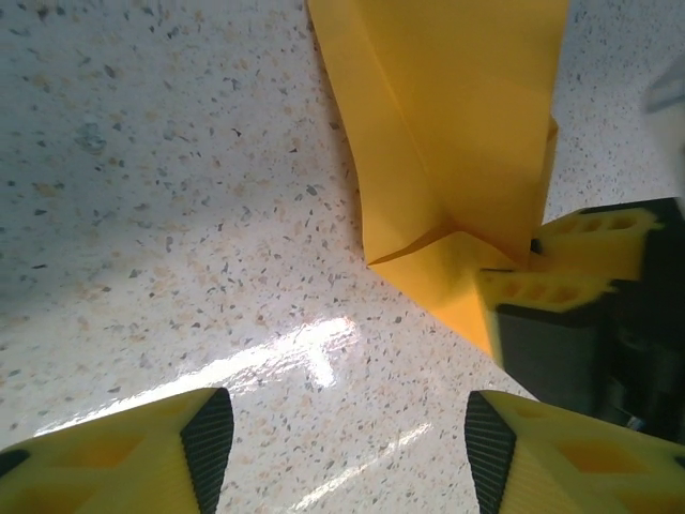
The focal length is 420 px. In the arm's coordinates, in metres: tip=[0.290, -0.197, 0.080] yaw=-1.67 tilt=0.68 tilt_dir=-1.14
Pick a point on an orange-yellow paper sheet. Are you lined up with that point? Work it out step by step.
Orange-yellow paper sheet: at (443, 82)
Going straight down, the gripper lands at: (238, 327)
Offset right in the image ≈ 0.075 m
Offset up in the image ≈ 0.089 m
Image right, in the arm's axes = (cos(yaw), sin(yaw)) = (cos(-1.67), sin(-1.67)) = (-0.099, -0.995)
Image up, in the arm's axes = (-sin(yaw), cos(yaw)) = (0.995, -0.099)
Move = offset right × image right + offset up × image up = 0.075 × (-0.099, -0.995) + 0.089 × (0.995, -0.099) = (0.081, -0.083) m
Goal = tip + move = (0.290, -0.197) + (0.081, -0.083) = (0.371, -0.280) m
Distance to move = √(0.081² + (-0.083)²) = 0.116 m
Lined up (within 0.02 m)? 0.116 ≥ 0.02, so no
